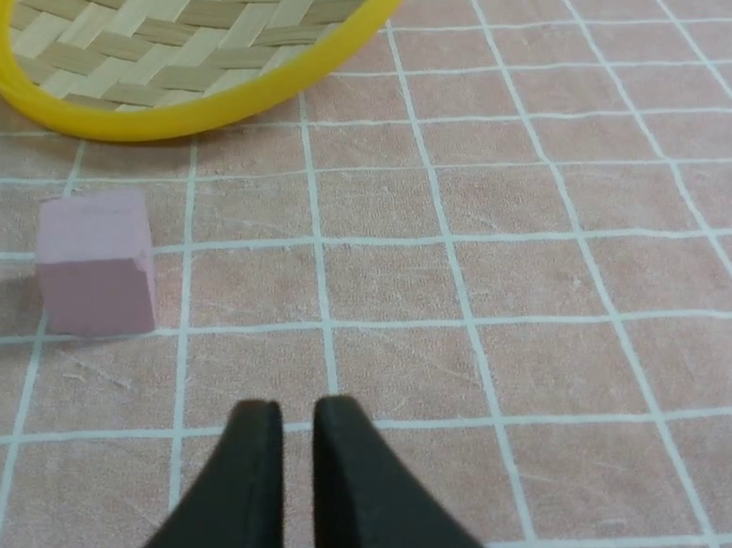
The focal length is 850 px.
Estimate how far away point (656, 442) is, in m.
0.248
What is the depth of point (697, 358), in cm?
27.0
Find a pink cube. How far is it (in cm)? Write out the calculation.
Location: (93, 225)
Edges: (89, 193), (101, 336)
Size in pixels = sqrt((101 - 89)**2 + (336 - 193)**2) = 144 px
True size ~ 4.8 cm
Distance from the camera = focal length * true size / size in pixels = 850 * 4.8 / 144 = 28.3 cm
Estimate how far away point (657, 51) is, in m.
0.407
